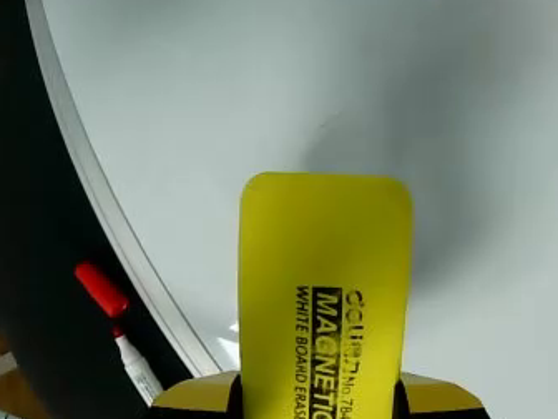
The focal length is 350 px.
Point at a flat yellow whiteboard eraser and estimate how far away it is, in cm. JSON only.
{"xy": [324, 320], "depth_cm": 8.9}
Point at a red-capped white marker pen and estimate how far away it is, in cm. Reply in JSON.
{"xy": [140, 371], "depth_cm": 17.9}
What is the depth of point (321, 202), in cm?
9.1
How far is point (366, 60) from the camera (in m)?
0.17
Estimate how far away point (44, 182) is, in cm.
18.3
